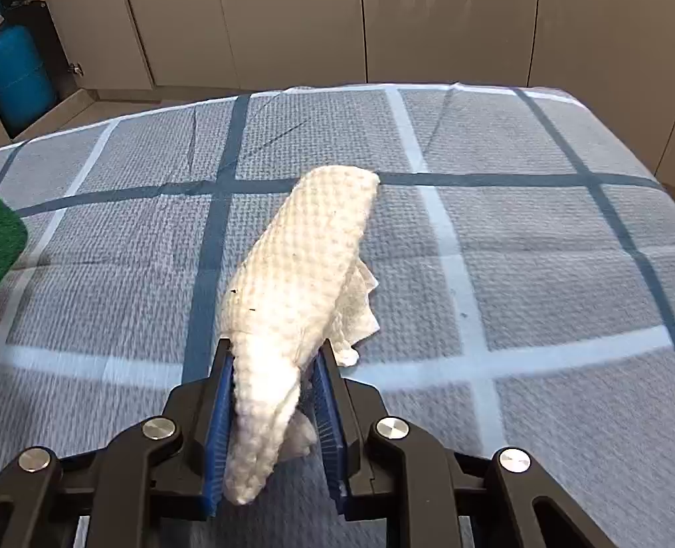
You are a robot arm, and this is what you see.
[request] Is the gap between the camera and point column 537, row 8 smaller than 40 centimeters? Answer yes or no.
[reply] No.
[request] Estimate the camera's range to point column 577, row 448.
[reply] ~11.8 centimeters.
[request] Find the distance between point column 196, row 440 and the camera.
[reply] ~7.2 centimeters.
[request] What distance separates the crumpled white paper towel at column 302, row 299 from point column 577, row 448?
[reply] ~11.2 centimeters.
